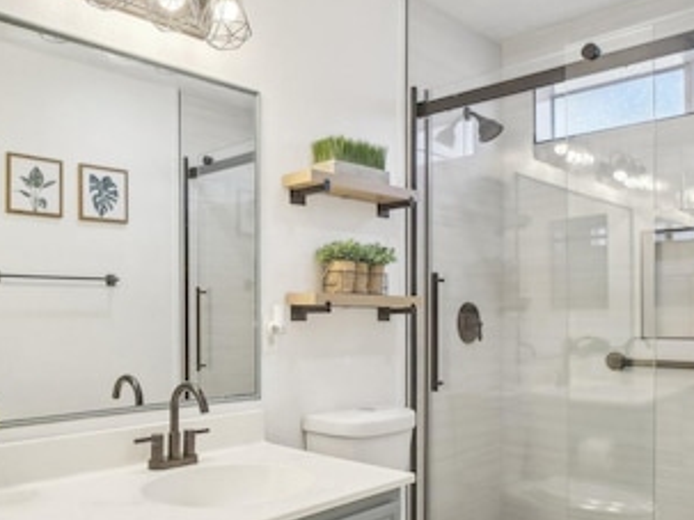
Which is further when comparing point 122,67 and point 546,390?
point 546,390

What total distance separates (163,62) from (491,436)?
2265 millimetres

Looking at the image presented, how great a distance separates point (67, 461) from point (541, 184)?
2.39 meters

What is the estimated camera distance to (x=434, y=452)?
289 centimetres

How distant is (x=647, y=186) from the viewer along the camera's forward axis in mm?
3016

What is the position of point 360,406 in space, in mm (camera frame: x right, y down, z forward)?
(40, 581, 2536)

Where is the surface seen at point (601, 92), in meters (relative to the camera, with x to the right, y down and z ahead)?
(1.00, -0.67, 2.91)

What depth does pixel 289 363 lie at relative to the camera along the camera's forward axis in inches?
89.6

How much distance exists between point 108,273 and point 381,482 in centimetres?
94

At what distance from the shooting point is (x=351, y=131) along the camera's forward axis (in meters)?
2.63

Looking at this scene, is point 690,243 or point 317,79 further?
point 690,243

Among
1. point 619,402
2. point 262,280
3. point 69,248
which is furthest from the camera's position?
point 619,402

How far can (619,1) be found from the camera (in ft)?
10.7

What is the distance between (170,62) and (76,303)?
2.59 feet

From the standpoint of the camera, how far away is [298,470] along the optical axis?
5.82 ft

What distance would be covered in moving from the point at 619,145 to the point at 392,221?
98cm

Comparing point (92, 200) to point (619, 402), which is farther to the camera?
point (619, 402)

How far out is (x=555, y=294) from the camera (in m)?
3.06

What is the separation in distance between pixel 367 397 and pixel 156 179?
48.3 inches

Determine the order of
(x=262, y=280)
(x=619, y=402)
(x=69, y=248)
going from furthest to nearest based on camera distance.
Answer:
(x=619, y=402) → (x=262, y=280) → (x=69, y=248)

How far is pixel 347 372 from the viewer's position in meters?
2.50

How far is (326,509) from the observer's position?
59.8 inches

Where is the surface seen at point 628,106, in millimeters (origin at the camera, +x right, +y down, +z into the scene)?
(1107, -608, 2904)
